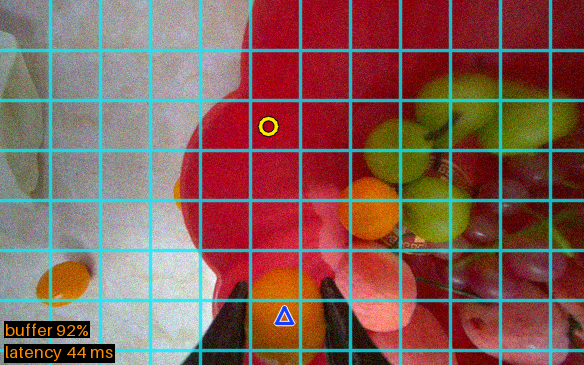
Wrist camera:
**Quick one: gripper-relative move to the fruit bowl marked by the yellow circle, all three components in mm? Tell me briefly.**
Move the gripper 7 millimeters to the left, 61 millimeters up and 42 millimeters forward.

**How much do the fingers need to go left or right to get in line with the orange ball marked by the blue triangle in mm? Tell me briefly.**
I'd say 1 millimeter to the right.

